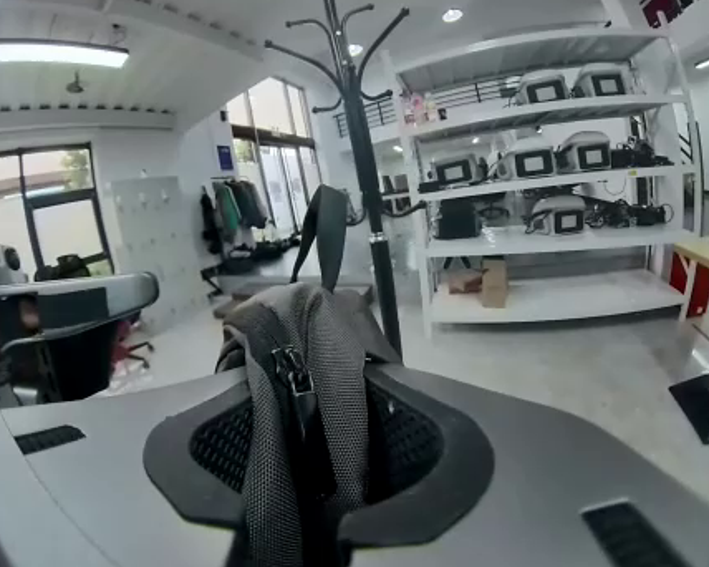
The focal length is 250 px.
depth reading for the zip @ (305, 380) = 10 cm
farther from lens, the spot at pixel (540, 209) or the spot at pixel (202, 312) = The spot at pixel (202, 312)
proximity winner the spot at pixel (156, 128) vs the spot at pixel (232, 115) = The spot at pixel (156, 128)
estimated 3D distance, the spot at pixel (202, 312) to the zip @ (305, 380) = 337 cm
the spot at pixel (401, 393) camera distance = 9 cm
the spot at pixel (168, 241) range from camera = 248 cm
depth reading for the spot at pixel (456, 29) = 244 cm
real distance the spot at pixel (168, 241) to the spot at pixel (156, 128) = 163 cm
